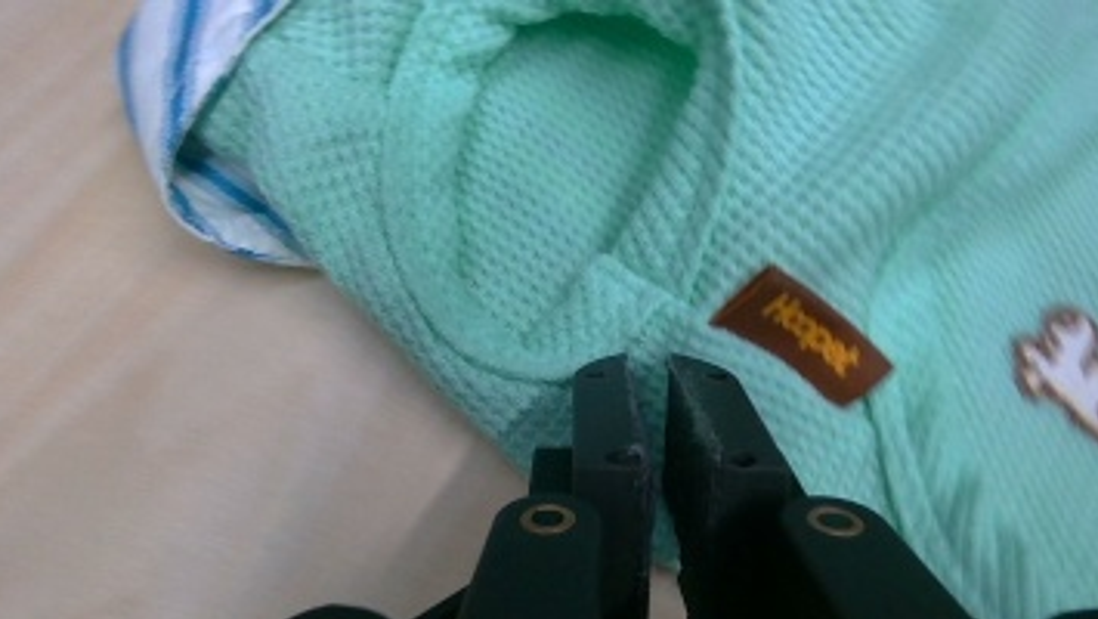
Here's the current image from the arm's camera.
Q: Considering the location of the blue-striped cloth seen at x=187, y=38, what displacement along the camera's left/right, up/down and forward/back would the mint green cloth seen at x=539, y=165 need to reach it?
[A] right: 53 mm, up: 16 mm and back: 10 mm [B] left: 53 mm, up: 16 mm and back: 10 mm
A: [B] left: 53 mm, up: 16 mm and back: 10 mm
Q: The brown sewn-on label is where the mint green cloth seen at x=539, y=165 has to end up. Which way does it move, left or right?
[A] right [B] left
A: [A] right
Q: is the blue-striped cloth seen at x=187, y=38 down or up from the brown sewn-on label in the photo? select one
[A] down [B] up
A: [B] up
